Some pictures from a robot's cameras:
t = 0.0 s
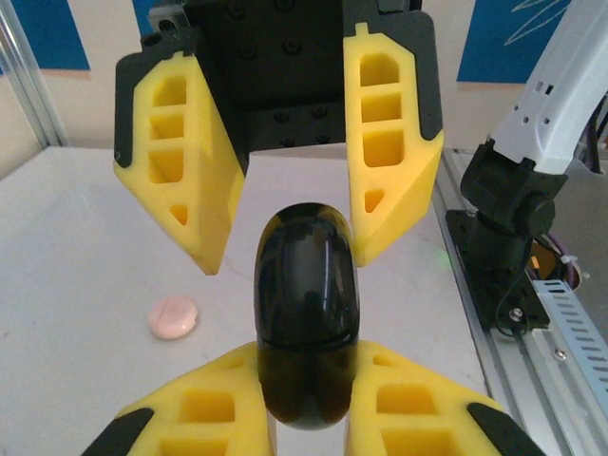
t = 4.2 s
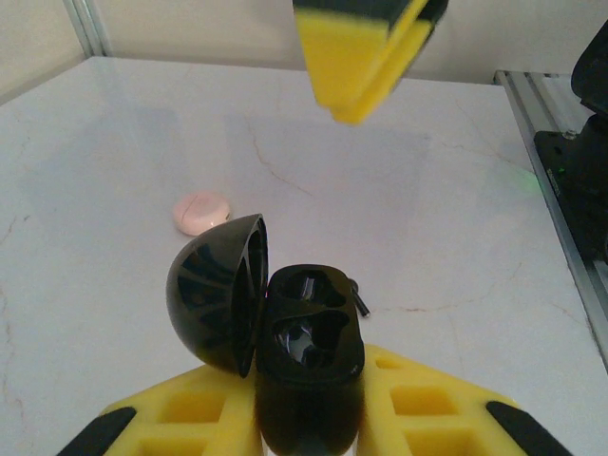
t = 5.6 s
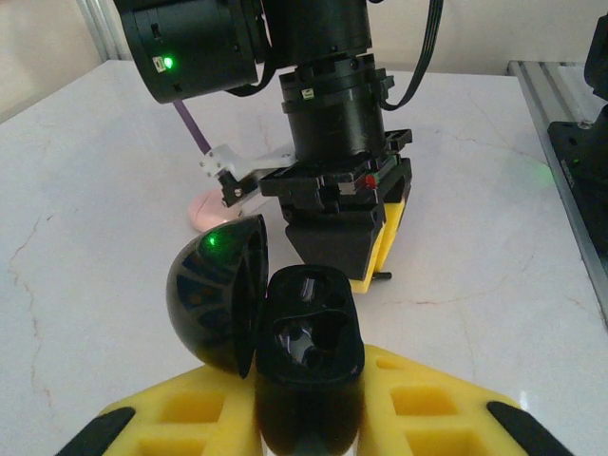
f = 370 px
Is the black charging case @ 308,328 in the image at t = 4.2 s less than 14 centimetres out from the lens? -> Yes
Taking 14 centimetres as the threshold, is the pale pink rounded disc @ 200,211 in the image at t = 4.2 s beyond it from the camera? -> Yes
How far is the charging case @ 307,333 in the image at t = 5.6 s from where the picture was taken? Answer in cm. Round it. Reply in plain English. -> About 8 centimetres from the camera.
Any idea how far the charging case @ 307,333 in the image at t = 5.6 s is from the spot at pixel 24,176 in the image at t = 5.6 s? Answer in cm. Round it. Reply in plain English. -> I'd say 48 centimetres.
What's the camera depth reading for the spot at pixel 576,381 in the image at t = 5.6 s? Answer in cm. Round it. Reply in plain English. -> I'd estimate 22 centimetres.
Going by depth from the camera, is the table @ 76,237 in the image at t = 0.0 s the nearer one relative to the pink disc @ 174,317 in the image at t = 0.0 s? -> No
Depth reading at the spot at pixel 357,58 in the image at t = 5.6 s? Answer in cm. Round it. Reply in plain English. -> 20 centimetres or so.
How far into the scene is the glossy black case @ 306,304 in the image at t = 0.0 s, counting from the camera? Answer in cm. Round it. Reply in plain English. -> I'd estimate 7 centimetres.
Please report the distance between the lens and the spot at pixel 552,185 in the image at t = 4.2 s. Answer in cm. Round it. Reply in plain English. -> The camera is 37 centimetres from the spot at pixel 552,185 in the image at t = 4.2 s.
